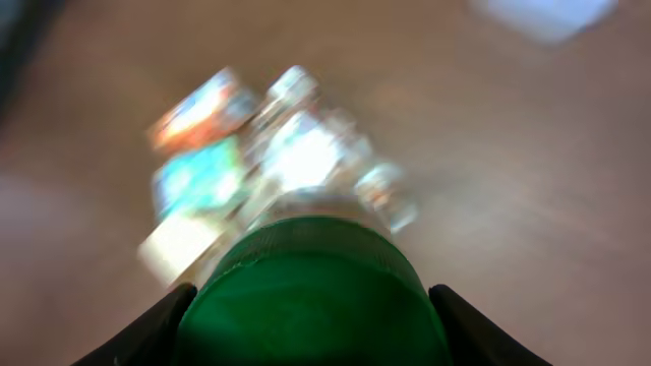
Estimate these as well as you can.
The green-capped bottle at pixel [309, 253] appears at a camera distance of 6.8 cm.
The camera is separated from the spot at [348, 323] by 6.6 cm.
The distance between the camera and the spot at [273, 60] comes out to 32.8 cm.
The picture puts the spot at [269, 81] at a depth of 32.5 cm.
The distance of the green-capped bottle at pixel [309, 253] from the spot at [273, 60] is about 29.7 cm.
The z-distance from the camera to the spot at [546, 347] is 24.6 cm.
